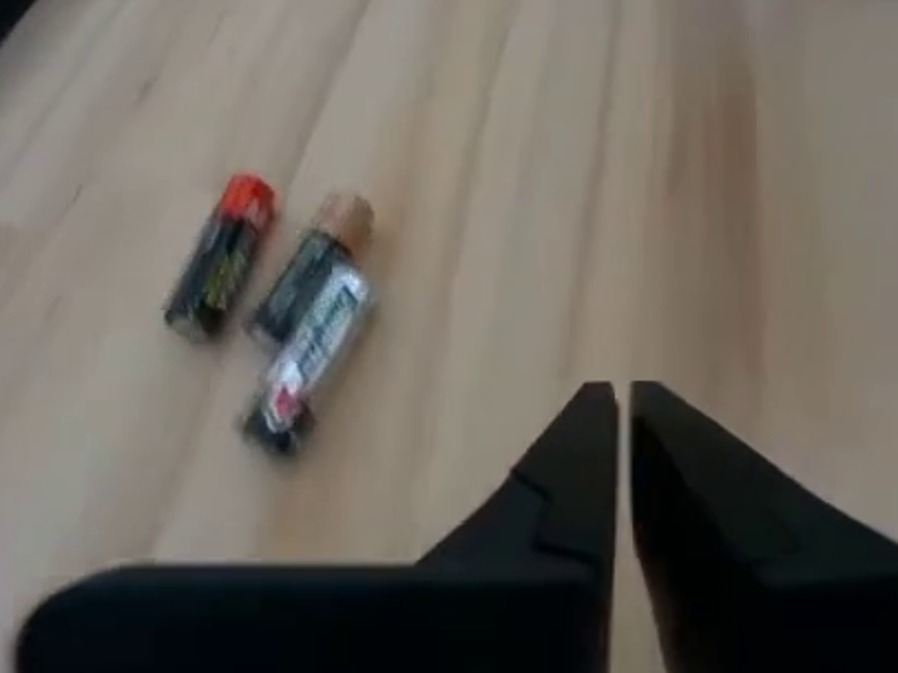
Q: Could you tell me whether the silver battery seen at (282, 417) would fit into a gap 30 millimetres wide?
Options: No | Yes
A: Yes
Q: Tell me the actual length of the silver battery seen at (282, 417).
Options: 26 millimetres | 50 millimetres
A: 50 millimetres
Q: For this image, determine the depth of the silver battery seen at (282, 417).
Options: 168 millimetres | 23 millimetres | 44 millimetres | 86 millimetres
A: 168 millimetres
